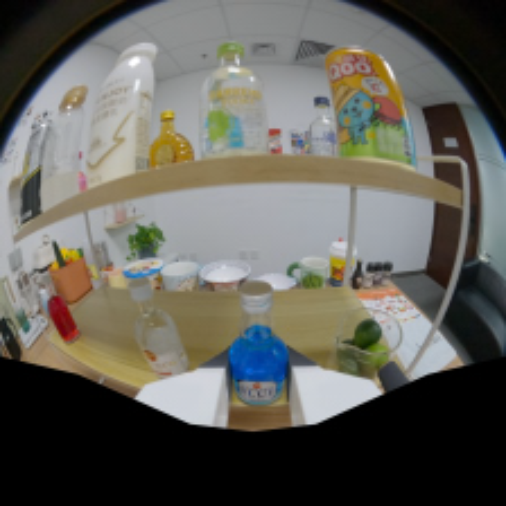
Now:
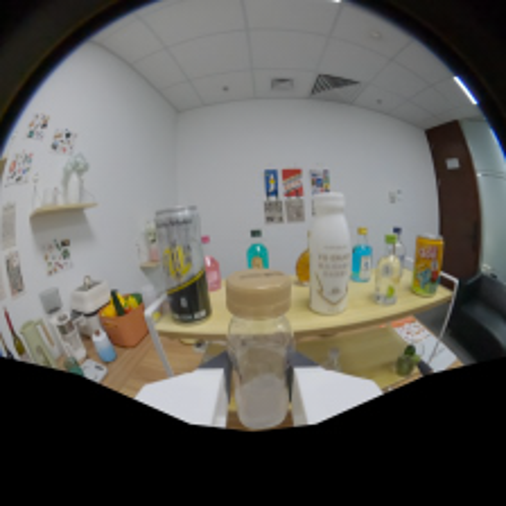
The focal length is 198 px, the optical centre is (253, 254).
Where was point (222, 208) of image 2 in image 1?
hidden
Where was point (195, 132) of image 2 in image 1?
[173, 97]
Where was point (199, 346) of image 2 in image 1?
hidden
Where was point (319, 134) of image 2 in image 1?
[302, 96]
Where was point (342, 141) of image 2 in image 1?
hidden
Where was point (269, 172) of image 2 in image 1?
hidden
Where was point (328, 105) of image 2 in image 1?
[314, 70]
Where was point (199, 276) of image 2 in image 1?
[34, 174]
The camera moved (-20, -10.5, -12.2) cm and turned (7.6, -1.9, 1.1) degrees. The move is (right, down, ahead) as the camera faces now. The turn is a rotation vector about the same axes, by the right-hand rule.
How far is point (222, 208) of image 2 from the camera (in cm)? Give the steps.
In image 1: hidden, so can't triangulate
Depth: about 202.1 cm
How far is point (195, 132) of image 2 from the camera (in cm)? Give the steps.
In image 1: (173, 97)
Lens distortion: too large to triangulate
Depth: about 186.3 cm
